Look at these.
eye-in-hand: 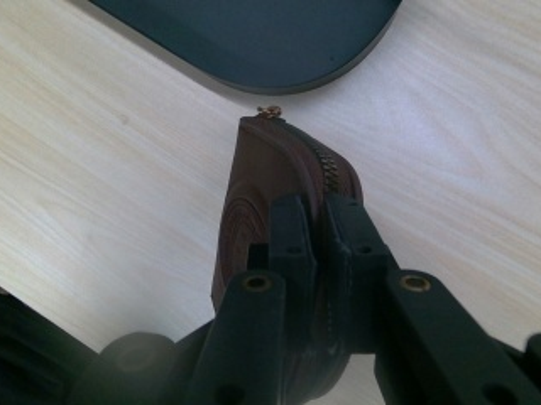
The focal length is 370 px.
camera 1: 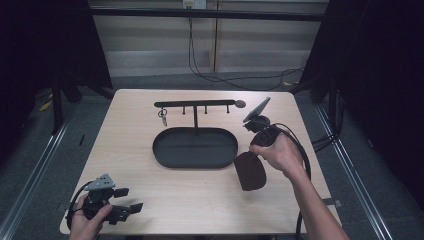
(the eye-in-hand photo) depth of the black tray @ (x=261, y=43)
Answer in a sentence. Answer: The photo places the black tray @ (x=261, y=43) at a depth of 21.7 cm.
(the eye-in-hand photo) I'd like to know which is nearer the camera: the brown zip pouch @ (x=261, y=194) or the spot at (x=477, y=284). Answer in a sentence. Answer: In the comparison between the brown zip pouch @ (x=261, y=194) and the spot at (x=477, y=284), the closer to the camera is the brown zip pouch @ (x=261, y=194).
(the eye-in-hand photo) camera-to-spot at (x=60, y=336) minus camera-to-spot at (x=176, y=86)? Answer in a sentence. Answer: Subtracting the depth of the spot at (x=176, y=86) from that of the spot at (x=60, y=336) gives 8.2 cm.
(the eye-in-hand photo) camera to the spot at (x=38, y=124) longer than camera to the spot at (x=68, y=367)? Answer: no
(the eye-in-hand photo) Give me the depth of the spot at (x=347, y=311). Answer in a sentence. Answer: From where the picture was taken, the spot at (x=347, y=311) is about 7.9 cm away.
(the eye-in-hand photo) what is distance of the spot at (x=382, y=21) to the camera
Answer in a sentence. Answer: The distance from the camera to the spot at (x=382, y=21) is 20.7 cm.
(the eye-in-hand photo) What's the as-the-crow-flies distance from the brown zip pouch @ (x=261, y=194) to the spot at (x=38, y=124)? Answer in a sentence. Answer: The real-world distance between the brown zip pouch @ (x=261, y=194) and the spot at (x=38, y=124) is approximately 17.9 cm.
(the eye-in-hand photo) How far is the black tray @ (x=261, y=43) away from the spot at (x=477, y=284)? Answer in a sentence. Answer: The distance separating the black tray @ (x=261, y=43) and the spot at (x=477, y=284) is roughly 19.5 cm.
